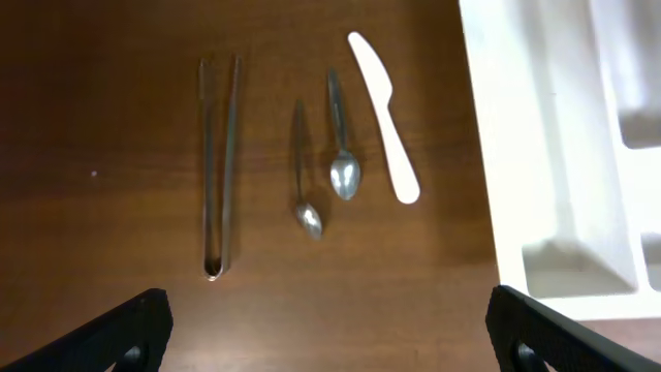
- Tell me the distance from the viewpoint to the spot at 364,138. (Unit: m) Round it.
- ~0.32 metres
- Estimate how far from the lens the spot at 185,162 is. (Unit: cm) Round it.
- ~36 centimetres
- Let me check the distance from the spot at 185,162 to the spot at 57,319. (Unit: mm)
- ~232 millimetres
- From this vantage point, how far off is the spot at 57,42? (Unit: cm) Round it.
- ~40 centimetres
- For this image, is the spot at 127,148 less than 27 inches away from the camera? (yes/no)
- yes
